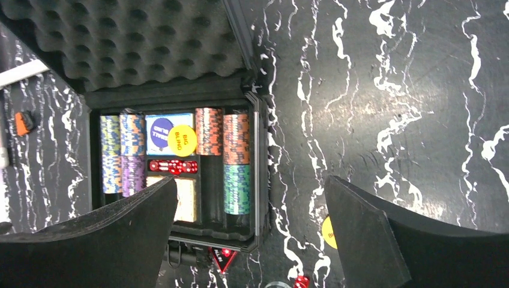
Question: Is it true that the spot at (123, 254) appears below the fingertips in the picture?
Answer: Yes.

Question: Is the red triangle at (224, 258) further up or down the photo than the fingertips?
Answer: Down.

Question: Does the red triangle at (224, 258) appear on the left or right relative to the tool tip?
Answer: Left.

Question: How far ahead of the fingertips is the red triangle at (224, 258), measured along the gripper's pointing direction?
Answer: 4.6 cm.

